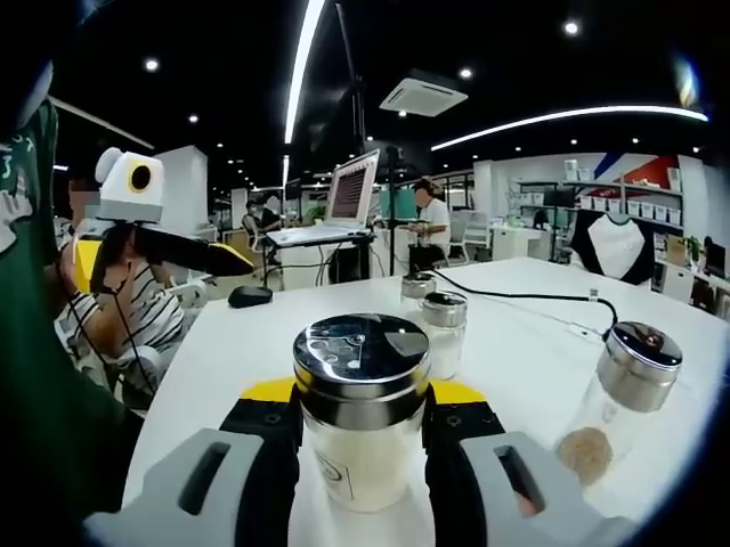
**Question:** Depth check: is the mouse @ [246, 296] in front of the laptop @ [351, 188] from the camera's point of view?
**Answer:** Yep

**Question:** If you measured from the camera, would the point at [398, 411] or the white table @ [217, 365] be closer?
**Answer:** point at [398, 411]

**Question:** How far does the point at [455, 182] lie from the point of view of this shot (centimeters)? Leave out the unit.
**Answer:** 551.3

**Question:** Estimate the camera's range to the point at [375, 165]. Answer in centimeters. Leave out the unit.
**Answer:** 62.6

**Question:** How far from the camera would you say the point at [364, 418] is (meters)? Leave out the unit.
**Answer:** 0.070

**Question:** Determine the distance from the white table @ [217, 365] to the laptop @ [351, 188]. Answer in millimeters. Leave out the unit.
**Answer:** 656

